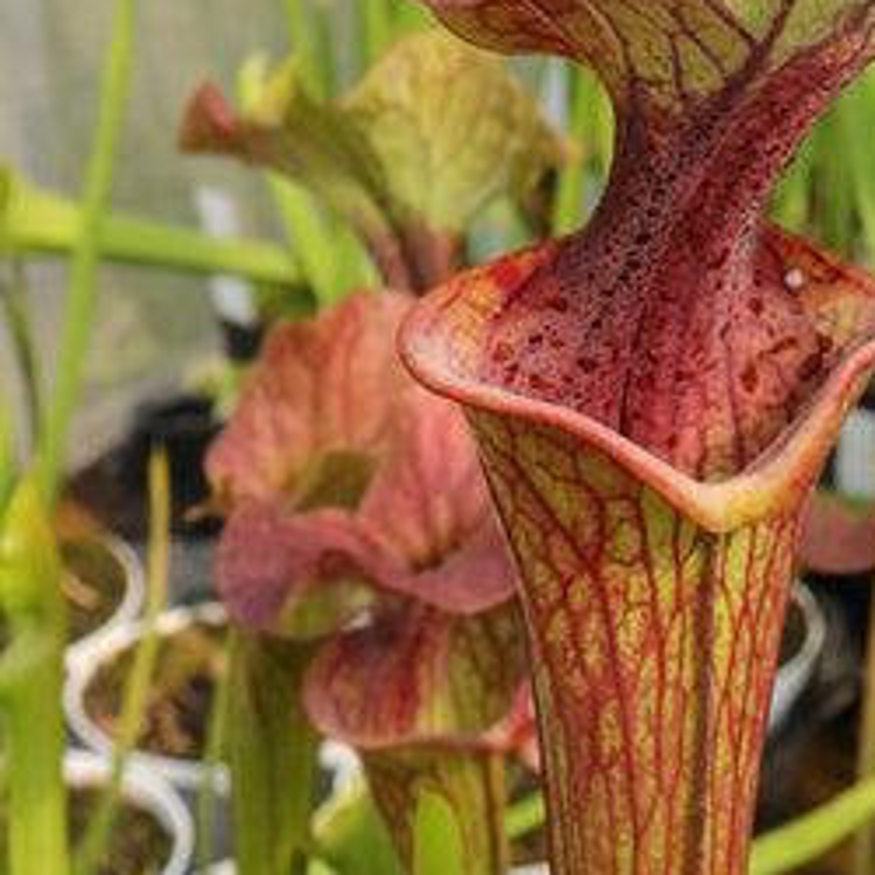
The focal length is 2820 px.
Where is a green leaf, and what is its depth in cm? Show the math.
Location: (393, 148)
Endpoints: (183, 134), (568, 159)
Span in pixels = √((568 - 183)² + (159 - 134)²) = 386 px
Physical span ≈ 7.0 cm
Distance from the camera = focal length × physical span / span in pixels = 2820 × 7.0 / 386 = 51.1 cm
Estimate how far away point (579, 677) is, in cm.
37.7
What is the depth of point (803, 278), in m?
0.385
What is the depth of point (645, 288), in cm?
37.6
